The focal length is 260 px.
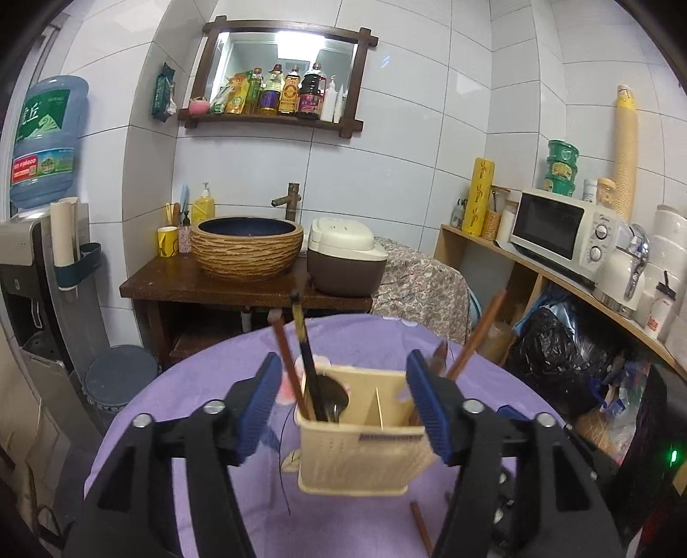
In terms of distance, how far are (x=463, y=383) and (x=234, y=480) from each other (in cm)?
41.9

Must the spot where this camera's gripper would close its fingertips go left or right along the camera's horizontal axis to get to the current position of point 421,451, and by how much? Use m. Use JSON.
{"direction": "right", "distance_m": 0.069}

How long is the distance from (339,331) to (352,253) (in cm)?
22.7

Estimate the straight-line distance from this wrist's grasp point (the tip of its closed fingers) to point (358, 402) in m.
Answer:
0.143

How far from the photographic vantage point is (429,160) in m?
1.098

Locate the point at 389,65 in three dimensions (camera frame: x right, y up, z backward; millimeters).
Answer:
(207, 1013, -864)

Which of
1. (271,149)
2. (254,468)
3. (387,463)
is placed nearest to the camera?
(387,463)

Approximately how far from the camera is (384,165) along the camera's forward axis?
1.071 m

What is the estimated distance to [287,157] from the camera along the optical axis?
97.1 centimetres

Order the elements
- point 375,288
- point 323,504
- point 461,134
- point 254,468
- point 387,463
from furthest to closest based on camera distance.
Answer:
point 461,134, point 375,288, point 254,468, point 323,504, point 387,463

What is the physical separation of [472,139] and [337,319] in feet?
3.930

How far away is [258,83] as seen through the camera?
2.457ft

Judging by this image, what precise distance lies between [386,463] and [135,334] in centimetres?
92.8

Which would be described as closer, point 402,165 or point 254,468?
point 254,468

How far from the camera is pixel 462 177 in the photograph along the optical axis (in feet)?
3.817

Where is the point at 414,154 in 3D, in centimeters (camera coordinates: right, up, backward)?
(32.5, 61.8, -107.3)

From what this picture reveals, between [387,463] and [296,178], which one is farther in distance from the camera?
[296,178]

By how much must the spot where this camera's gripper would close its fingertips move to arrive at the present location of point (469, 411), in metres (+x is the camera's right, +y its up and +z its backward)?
(0.042, -0.006, 0.058)

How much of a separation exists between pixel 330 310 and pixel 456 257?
0.874m

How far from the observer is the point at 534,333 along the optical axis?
63.6cm

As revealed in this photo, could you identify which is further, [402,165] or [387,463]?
[402,165]

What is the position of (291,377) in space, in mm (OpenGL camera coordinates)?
(-33, -56, -158)

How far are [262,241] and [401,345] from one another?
0.445 meters

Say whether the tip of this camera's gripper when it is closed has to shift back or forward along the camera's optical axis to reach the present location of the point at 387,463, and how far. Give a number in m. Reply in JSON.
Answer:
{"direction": "forward", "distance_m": 0.071}

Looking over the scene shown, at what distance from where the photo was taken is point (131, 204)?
0.597 meters

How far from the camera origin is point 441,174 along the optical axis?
1.136 meters

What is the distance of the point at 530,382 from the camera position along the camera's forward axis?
24.27 inches
